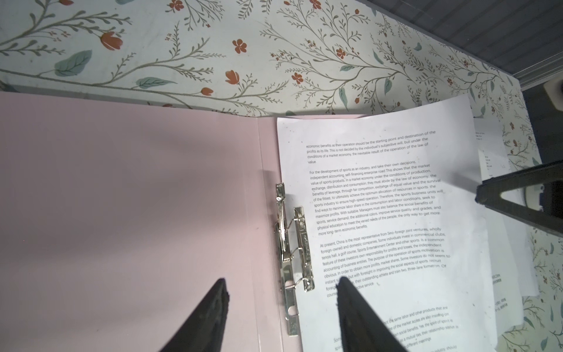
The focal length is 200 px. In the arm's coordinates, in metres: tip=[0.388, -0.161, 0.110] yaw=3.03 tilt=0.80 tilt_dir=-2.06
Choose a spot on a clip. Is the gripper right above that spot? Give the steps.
Clip: pixel (286, 243)
Going straight down, the gripper lands at: (242, 263)
Error right in the picture ≈ 0.041 m
Error up in the picture ≈ 0.015 m
Picture right, in the arm's axes = (cos(yaw), sin(yaw)) = (cos(3.03), sin(3.03)) = (-0.994, 0.111)
Picture up, in the arm's axes = (-sin(yaw), cos(yaw)) = (-0.111, -0.994)
Move = error right × picture right + error up × picture up = 0.041 × (-0.994, 0.111) + 0.015 × (-0.111, -0.994) = (-0.042, -0.010) m
New position = tip + move = (0.388, -0.161) + (-0.042, -0.010) = (0.346, -0.171) m
Length of the move = √((-0.042)² + (-0.010)²) = 0.043 m
Lined up (within 0.02 m)? 0.043 ≥ 0.02, so no
